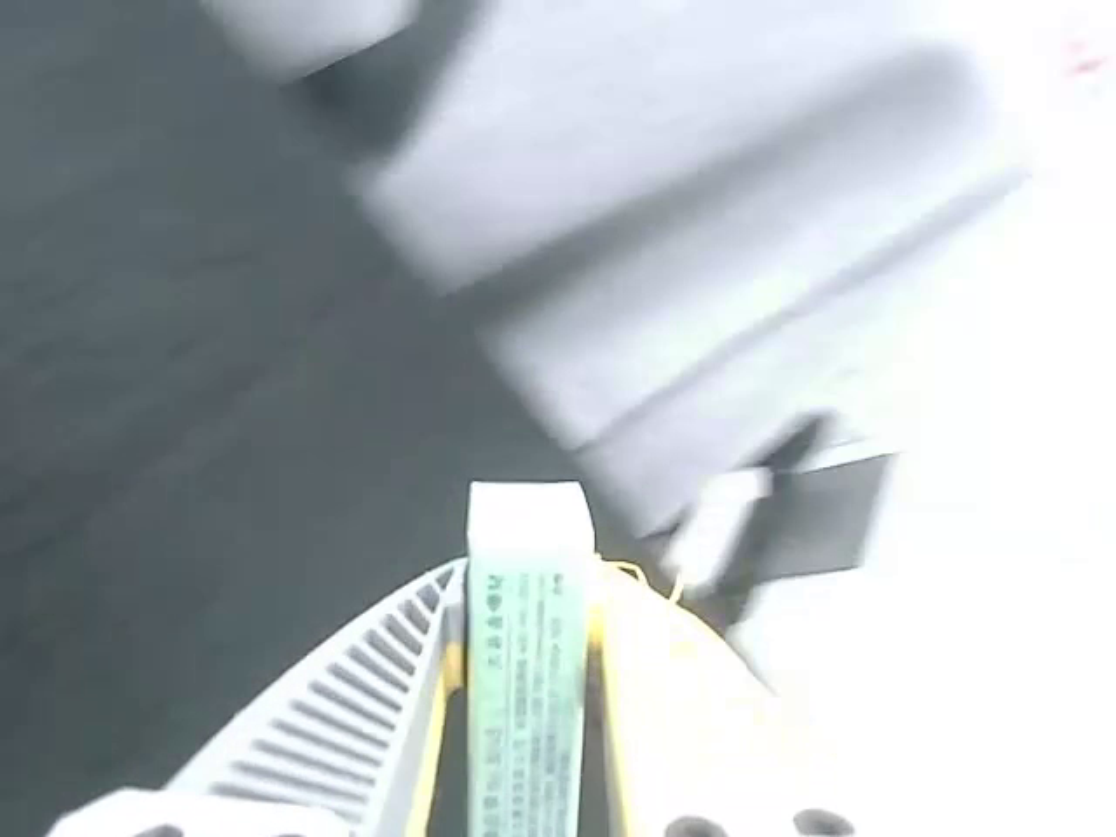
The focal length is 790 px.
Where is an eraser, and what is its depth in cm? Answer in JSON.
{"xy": [525, 696], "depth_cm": 11.6}
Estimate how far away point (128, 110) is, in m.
0.35
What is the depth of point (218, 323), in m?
0.35
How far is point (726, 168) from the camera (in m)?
0.45
